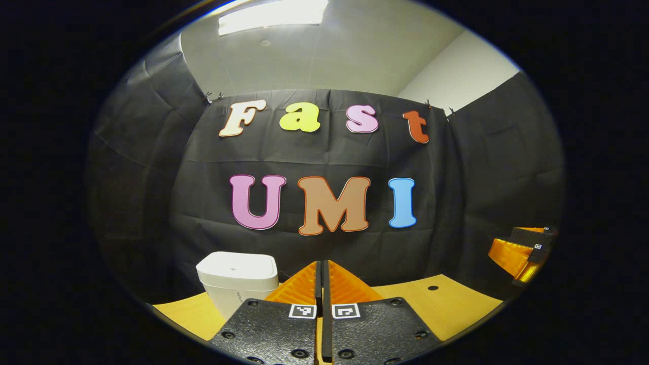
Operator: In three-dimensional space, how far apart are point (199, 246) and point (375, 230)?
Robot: 37.7 inches
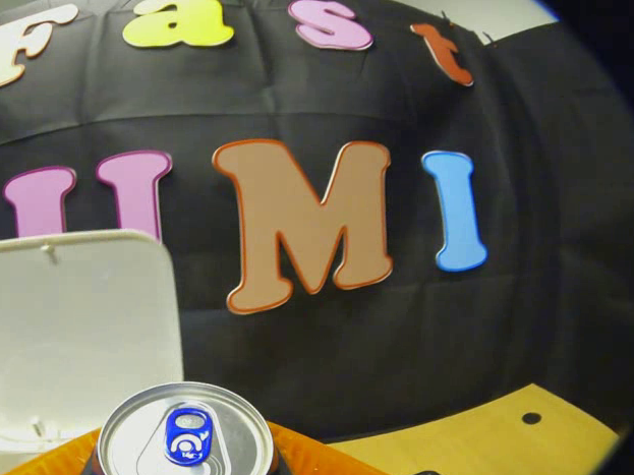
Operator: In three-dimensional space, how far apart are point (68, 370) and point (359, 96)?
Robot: 26.4 inches
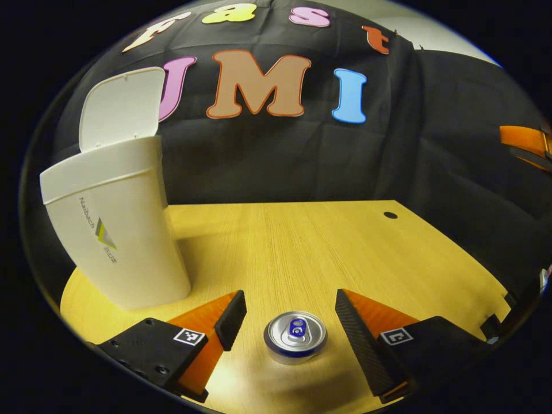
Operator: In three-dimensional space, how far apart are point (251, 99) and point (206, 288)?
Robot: 23.6 inches
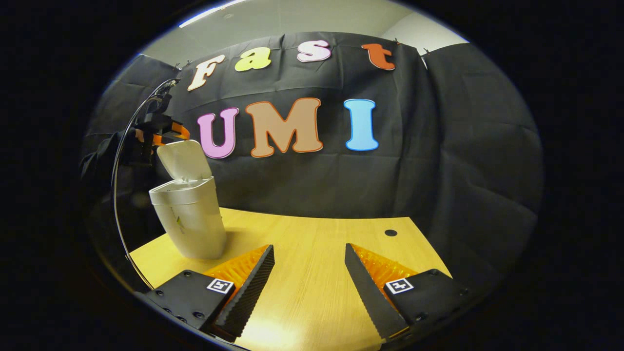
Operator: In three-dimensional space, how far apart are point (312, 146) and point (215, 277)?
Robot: 27.0 inches
